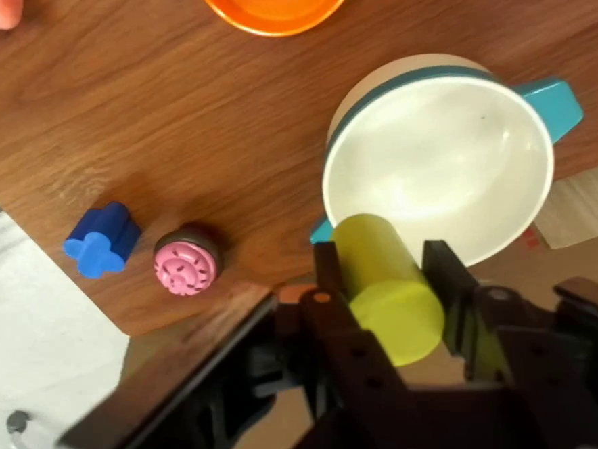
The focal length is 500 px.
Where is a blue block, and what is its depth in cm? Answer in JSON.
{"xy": [104, 236], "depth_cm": 33.5}
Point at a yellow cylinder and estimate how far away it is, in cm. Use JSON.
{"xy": [396, 305], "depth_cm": 13.0}
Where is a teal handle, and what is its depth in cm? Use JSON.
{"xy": [546, 94], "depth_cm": 24.9}
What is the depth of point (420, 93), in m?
0.308
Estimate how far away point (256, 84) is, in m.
0.314
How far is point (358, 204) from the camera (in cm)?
32.6
